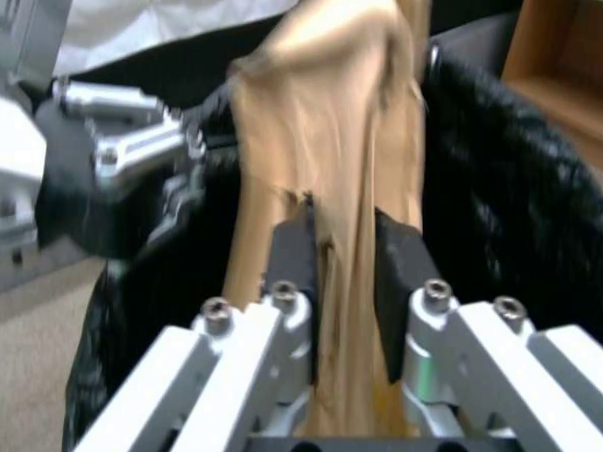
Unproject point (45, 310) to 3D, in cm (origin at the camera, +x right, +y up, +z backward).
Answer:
(-43.6, -10.8, -57.6)

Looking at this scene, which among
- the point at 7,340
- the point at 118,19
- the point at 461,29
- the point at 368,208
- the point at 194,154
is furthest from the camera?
the point at 461,29

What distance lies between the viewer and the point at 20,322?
0.562 meters

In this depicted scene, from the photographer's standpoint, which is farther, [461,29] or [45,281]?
[461,29]

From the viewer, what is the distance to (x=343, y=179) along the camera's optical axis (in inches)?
4.97

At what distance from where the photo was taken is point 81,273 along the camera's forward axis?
62.1 cm

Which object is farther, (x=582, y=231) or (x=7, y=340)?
(x=7, y=340)

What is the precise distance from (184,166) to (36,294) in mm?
588

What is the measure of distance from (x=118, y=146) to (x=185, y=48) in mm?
460

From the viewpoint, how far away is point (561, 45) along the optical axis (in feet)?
3.397

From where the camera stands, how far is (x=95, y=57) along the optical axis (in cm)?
46.2

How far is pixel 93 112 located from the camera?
175 mm

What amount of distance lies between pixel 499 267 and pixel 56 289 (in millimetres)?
691

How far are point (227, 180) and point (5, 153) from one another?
97 mm

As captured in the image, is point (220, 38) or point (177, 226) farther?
point (220, 38)

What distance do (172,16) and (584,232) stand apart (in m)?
0.523

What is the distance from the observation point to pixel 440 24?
33.84 inches

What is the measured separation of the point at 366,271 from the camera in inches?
4.64

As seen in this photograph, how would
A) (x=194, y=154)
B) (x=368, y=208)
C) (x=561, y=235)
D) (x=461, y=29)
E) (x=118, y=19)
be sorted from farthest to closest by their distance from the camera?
1. (x=461, y=29)
2. (x=118, y=19)
3. (x=194, y=154)
4. (x=561, y=235)
5. (x=368, y=208)

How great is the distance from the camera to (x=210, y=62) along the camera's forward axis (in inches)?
23.14

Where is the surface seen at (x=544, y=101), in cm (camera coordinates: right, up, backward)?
(68.7, 26.4, -91.1)

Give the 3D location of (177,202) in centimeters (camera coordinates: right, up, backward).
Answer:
(-6.7, 0.9, -18.2)

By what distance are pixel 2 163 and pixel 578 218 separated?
0.773 feet
